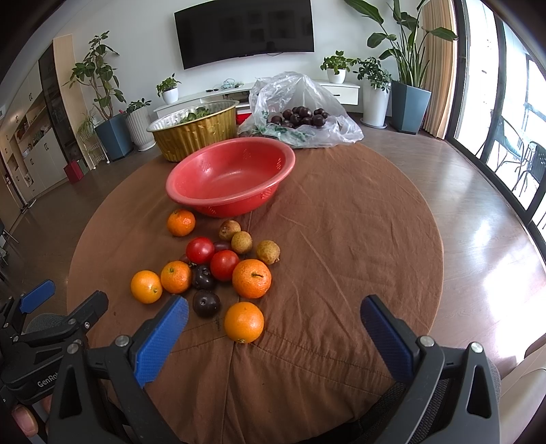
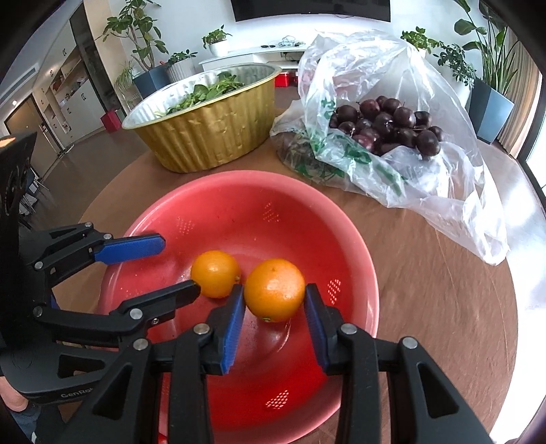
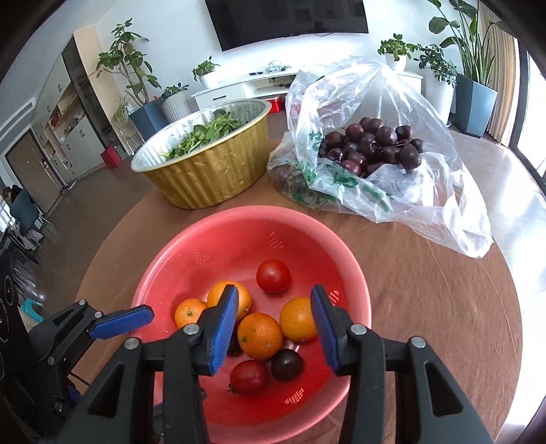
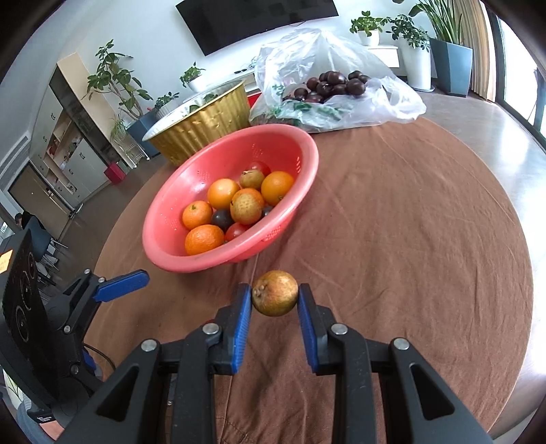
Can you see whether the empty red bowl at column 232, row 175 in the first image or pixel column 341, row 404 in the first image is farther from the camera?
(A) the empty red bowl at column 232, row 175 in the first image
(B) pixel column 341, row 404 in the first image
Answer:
A
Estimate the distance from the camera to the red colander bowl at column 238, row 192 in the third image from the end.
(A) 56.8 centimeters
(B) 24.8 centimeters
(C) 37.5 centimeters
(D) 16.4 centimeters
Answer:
D
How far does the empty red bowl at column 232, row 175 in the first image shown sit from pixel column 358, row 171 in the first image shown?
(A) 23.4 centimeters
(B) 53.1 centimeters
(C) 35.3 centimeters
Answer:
A
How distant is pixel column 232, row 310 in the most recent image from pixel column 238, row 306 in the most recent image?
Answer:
0.4 centimeters.
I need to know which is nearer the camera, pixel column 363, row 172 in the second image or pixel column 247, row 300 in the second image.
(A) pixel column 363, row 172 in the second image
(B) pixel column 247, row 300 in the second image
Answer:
B
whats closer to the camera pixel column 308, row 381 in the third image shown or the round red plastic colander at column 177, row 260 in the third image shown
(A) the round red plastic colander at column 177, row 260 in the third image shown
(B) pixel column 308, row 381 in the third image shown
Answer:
B
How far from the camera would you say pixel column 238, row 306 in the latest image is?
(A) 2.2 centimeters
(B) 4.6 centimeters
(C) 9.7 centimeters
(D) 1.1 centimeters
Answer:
C
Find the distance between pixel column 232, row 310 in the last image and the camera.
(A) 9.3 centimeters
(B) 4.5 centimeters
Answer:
A
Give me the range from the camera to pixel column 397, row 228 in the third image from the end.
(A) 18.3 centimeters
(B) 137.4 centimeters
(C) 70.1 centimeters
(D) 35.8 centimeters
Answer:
A
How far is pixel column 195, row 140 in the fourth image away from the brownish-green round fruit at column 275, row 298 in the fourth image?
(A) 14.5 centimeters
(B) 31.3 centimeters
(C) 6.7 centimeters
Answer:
B
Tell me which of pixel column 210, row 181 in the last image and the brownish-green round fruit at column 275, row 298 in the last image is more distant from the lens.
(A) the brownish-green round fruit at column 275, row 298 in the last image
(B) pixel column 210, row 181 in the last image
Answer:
B
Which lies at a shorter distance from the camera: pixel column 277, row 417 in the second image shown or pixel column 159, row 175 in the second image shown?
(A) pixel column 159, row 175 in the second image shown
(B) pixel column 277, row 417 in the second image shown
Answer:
B
